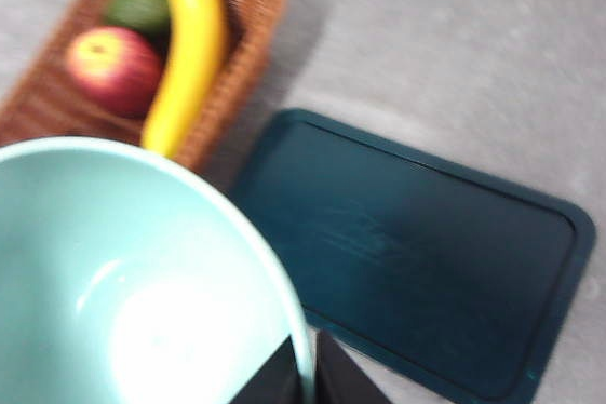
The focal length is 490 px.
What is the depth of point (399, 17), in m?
0.440
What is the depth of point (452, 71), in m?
0.411
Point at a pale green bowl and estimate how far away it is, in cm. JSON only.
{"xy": [116, 331], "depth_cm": 16.5}
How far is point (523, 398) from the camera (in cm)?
31.7
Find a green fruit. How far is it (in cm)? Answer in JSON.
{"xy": [142, 5], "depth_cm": 41.9}
